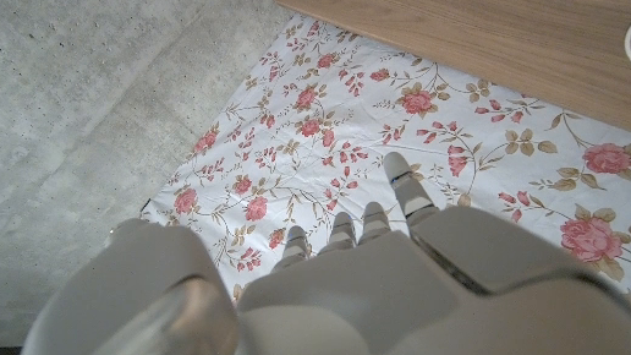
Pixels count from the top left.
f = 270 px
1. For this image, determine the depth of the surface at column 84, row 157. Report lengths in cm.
Roughly 78.7 centimeters from the viewpoint.
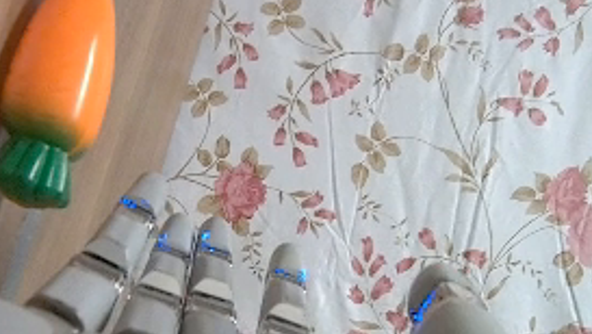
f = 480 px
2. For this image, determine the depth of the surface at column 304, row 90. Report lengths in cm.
Roughly 56.0 centimeters from the viewpoint.
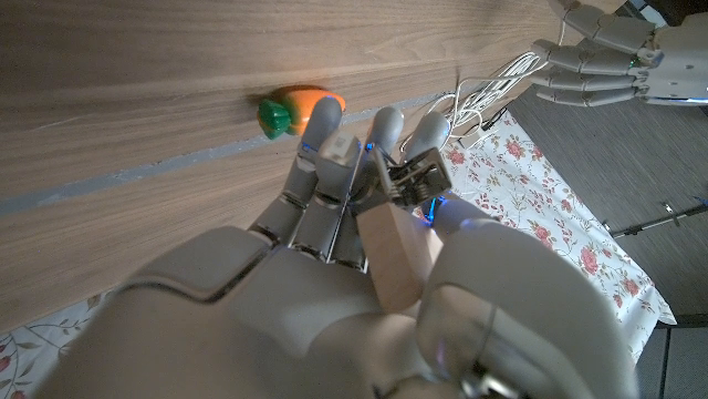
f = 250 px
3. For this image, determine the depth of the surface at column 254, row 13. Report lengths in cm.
Roughly 16.3 centimeters from the viewpoint.
